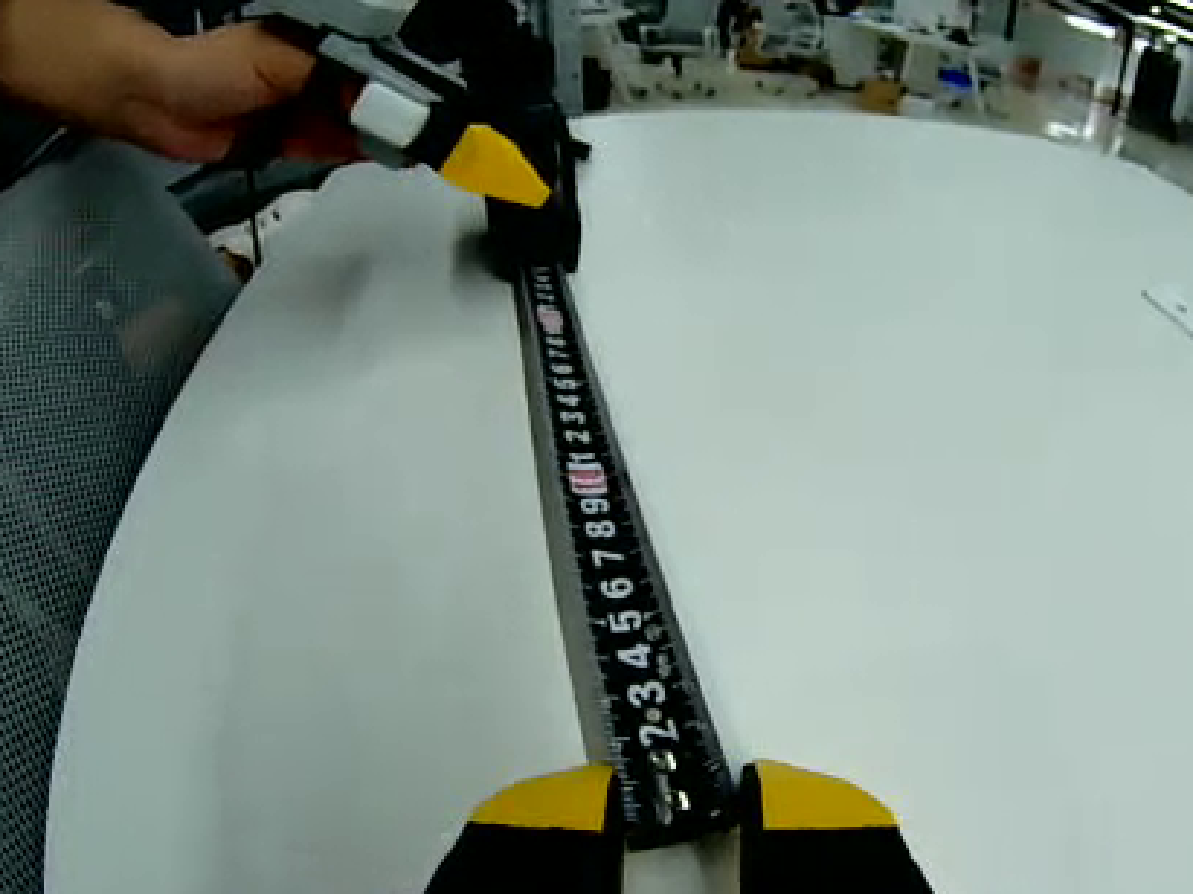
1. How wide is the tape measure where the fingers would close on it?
around 1.0 inches
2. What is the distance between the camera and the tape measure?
around 5.1 inches
